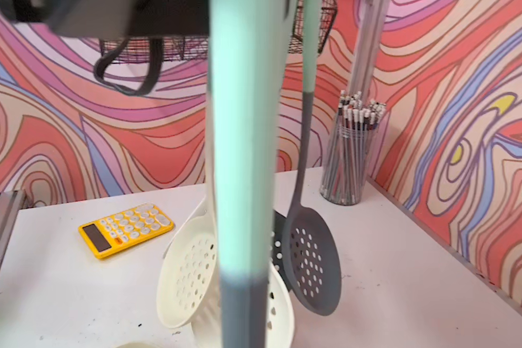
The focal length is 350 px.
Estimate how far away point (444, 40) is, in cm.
62.5
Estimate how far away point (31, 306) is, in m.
0.48
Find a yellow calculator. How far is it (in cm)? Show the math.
Position in the image: (116, 233)
Edge pixels: (87, 244), (162, 212)
Size in pixels = √((162 - 87)² + (244 - 212)²) = 82 px
Real size ≈ 13.5 cm
Distance from the camera = focal length × real size / size in pixels = 350 × 13.5 / 82 = 57.6 cm
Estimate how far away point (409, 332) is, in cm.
47.4
